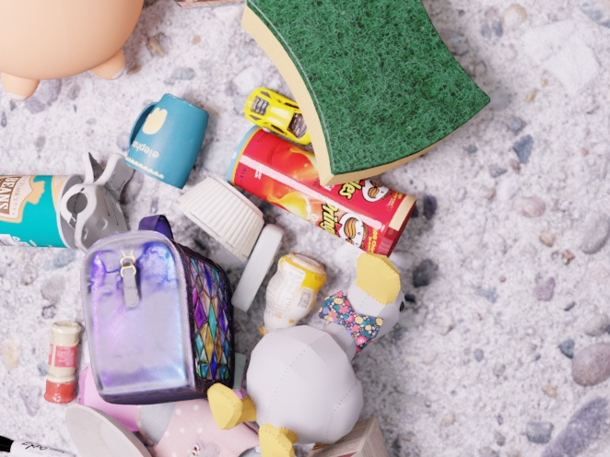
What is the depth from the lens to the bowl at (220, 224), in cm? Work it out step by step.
Opposite edges: (184, 192), (253, 248)
True size parallel to the image plane ≈ 11.0 cm
Apparent size = √((253 - 184)² + (248 - 192)²) = 89 px
Focal length ≈ 850 px
Distance = focal length · true size / apparent size = 850 · 11.0 / 89 = 105.1 cm
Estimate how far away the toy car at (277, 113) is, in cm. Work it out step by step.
Opposite edges: (244, 107), (310, 138)
True size parallel to the image plane ≈ 9.1 cm
Apparent size = √((310 - 244)² + (138 - 107)²) = 73 px
Distance = focal length · true size / apparent size = 850 · 9.1 / 73 = 106.0 cm
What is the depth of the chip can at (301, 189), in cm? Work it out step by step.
Opposite edges: (233, 155), (403, 231)
True size parallel to the image plane ≈ 22.3 cm
Apparent size = √((403 - 233)² + (231 - 155)²) = 186 px
Distance = focal length · true size / apparent size = 850 · 22.3 / 186 = 101.9 cm
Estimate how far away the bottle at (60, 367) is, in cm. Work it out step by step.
Opposite edges: (68, 320), (58, 404)
True size parallel to the image plane ≈ 11.4 cm
Apparent size = √((68 - 58)² + (404 - 320)²) = 85 px
Distance = focal length · true size / apparent size = 850 · 11.4 / 85 = 114.0 cm
